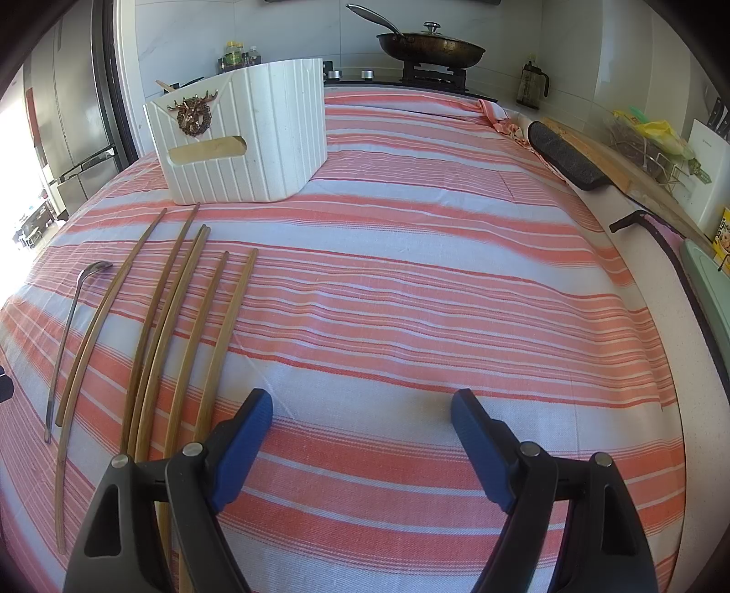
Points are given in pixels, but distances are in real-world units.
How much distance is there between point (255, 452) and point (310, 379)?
1.75 inches

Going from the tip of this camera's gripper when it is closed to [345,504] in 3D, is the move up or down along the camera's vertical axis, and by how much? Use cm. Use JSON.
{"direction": "down", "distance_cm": 3.7}

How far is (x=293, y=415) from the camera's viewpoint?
11.4 centimetres

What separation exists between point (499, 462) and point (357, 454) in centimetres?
5.8

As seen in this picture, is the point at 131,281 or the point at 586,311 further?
the point at 131,281

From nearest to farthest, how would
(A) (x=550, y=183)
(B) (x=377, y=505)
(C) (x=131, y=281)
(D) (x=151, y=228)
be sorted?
(B) (x=377, y=505) → (C) (x=131, y=281) → (D) (x=151, y=228) → (A) (x=550, y=183)

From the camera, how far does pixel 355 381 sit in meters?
0.12

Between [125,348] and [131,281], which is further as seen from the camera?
[131,281]

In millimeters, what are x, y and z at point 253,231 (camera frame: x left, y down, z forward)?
(81, -64, 195)

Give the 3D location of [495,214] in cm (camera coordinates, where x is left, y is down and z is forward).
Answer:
(-11.4, -8.6, 20.7)

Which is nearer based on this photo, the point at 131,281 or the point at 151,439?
the point at 151,439

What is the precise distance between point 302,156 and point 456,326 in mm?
196

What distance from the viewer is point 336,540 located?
0.08m

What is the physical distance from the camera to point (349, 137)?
0.33m

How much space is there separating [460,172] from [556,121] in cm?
31.4

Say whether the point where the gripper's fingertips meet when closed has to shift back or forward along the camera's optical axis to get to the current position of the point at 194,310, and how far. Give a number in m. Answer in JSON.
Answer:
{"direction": "forward", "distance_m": 0.020}

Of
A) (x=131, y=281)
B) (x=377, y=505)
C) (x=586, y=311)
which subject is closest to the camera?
(x=377, y=505)

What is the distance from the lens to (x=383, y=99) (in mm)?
448

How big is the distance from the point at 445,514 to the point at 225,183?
0.919ft

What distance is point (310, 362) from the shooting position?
12.9cm

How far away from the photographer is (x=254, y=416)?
0.299ft

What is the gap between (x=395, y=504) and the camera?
0.296 feet

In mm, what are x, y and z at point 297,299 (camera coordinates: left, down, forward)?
(35, -9, 155)

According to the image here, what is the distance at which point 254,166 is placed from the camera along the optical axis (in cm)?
19.6

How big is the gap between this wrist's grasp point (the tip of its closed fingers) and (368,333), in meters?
0.03

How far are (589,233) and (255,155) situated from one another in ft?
1.04

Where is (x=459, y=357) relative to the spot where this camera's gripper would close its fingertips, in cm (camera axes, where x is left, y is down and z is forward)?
(-4.7, -1.6, 0.0)
